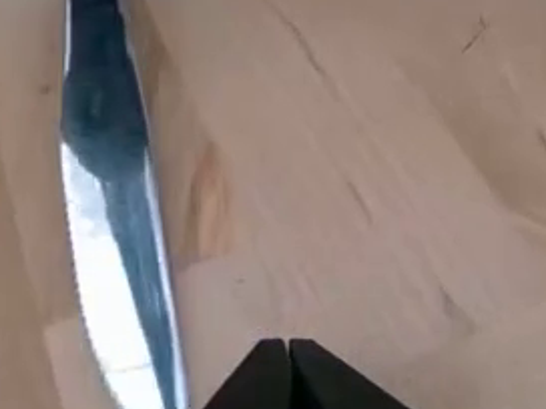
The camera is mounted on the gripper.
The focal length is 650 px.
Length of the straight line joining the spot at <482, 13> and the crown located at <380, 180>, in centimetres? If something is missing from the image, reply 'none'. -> none
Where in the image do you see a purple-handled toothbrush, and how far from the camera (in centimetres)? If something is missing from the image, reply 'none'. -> none
Does the gap between the lens and the spot at <57, 345> exceed 7 cm? Return a boolean. -> true
how far apart the spot at <522, 59> and the blade located at <113, 195>
Answer in centimetres. If something is missing from the image, reply 'none'. -> approximately 9.7 cm
